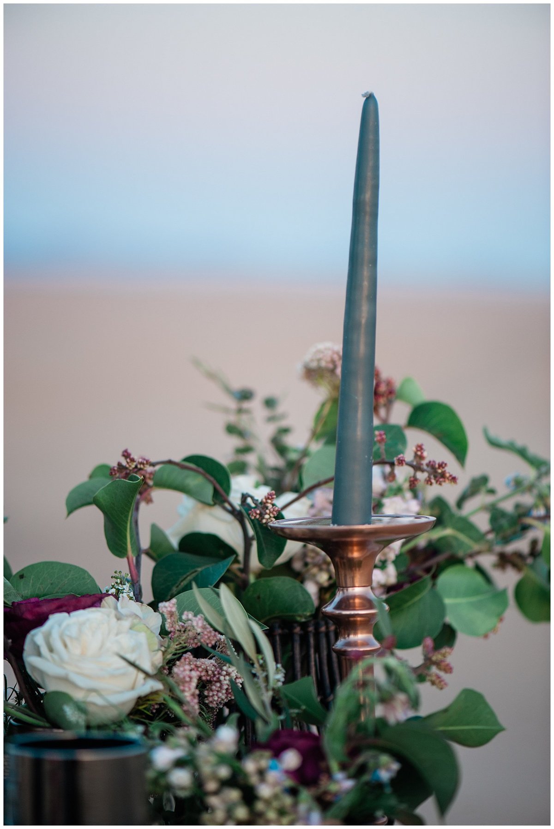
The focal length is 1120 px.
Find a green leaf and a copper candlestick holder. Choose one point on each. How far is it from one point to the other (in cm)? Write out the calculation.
Green leaf: pixel (424, 757), depth ≈ 53.2 cm
Copper candlestick holder: pixel (353, 573), depth ≈ 57.6 cm
Offset in the image plane ≈ 8.7 cm
Depth offset = 57.6 - 53.2 = 4.4 cm
Straight-line distance = √(offset in the image plane² + depth offset²) = √(8.7² + 4.4²) = 9.7 cm
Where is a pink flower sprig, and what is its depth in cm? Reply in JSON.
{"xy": [425, 468], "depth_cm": 71.0}
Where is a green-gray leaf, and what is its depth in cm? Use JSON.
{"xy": [53, 580], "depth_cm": 67.9}
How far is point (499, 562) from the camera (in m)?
0.980
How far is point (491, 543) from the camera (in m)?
0.964
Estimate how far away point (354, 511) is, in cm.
56.6
